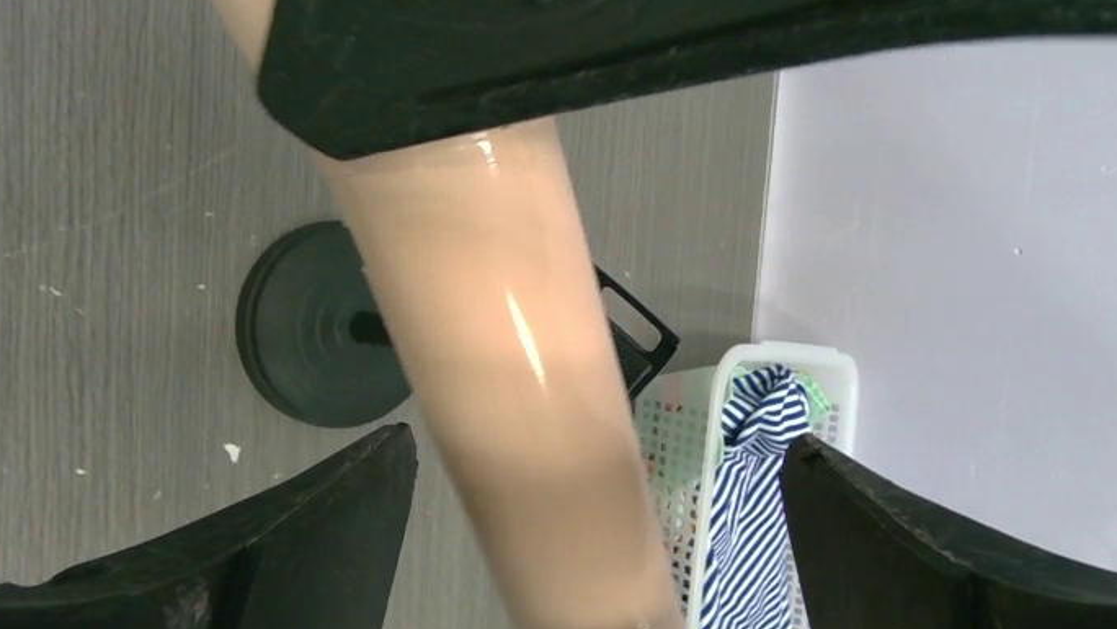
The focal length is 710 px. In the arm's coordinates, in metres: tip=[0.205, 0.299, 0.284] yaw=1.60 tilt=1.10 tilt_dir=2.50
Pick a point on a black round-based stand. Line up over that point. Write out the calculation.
Black round-based stand: at (320, 365)
Going straight down, the gripper lands at: (141, 361)
Error right in the picture: about 0.076 m
Error up in the picture: about -0.006 m
Picture right, in the arm's axes = (cos(yaw), sin(yaw)) = (cos(1.60), sin(1.60)) = (-0.029, 1.000)
Picture up, in the arm's axes = (-sin(yaw), cos(yaw)) = (-1.000, -0.029)
Move = error right * picture right + error up * picture up = 0.076 * (-0.029, 1.000) + (-0.006) * (-1.000, -0.029) = (0.004, 0.076) m
Target = tip + move = (0.205, 0.299) + (0.004, 0.076) = (0.209, 0.375) m
Length of the move = sqrt(0.004^2 + 0.076^2) = 0.076 m
Lined up to begin with (within 0.02 m)? 0.076 >= 0.02, so no
